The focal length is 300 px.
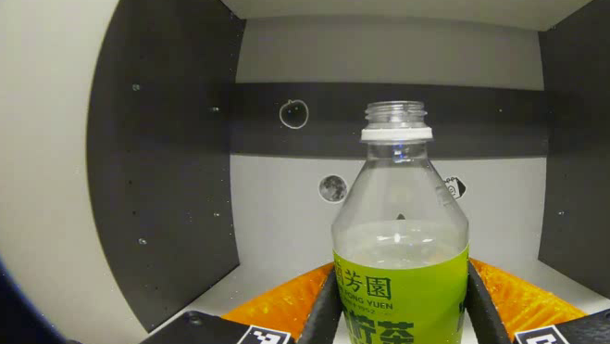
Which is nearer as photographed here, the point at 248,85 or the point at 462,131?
the point at 462,131

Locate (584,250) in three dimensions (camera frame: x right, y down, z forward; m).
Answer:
(0.323, 0.132, 0.237)

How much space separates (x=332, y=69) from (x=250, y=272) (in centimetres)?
35.0

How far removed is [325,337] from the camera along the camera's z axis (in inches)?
4.15

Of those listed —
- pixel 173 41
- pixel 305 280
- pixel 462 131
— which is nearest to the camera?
pixel 305 280

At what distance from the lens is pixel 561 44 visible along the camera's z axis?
0.852 ft

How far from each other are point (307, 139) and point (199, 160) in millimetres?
147

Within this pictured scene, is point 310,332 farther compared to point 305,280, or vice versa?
point 305,280

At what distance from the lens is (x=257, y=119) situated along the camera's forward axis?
40.9cm

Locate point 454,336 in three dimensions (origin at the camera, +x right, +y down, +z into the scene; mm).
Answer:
(61, 94, 112)

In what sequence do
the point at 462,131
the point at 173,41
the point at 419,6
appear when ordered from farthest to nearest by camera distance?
the point at 462,131 → the point at 419,6 → the point at 173,41

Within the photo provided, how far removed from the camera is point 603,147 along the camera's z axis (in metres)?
0.204

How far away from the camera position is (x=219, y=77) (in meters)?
0.372

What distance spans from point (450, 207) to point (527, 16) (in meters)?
0.377

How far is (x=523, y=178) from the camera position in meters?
0.346

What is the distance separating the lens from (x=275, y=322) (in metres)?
0.103

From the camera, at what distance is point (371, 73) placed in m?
0.371

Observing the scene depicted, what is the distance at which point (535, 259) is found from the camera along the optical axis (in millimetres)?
357

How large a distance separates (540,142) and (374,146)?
37.2cm

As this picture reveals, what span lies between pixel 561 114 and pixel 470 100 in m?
0.136

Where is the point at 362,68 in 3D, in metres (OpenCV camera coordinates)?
(0.071, -0.156, 0.373)

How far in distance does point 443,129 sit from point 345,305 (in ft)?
1.042

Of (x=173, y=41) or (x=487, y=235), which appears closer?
(x=173, y=41)
